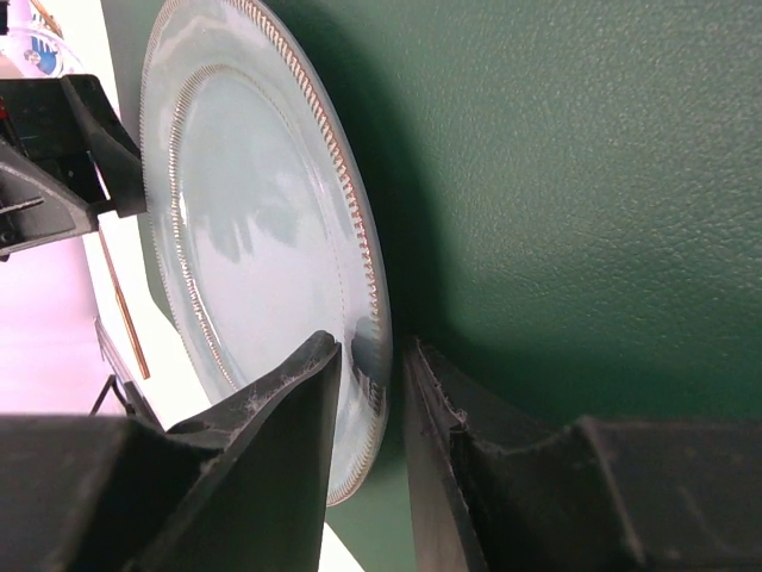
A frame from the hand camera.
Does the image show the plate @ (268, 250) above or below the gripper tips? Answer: above
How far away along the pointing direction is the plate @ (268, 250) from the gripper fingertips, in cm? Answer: 5.6
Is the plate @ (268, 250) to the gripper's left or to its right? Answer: left
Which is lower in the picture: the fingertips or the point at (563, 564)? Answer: the point at (563, 564)
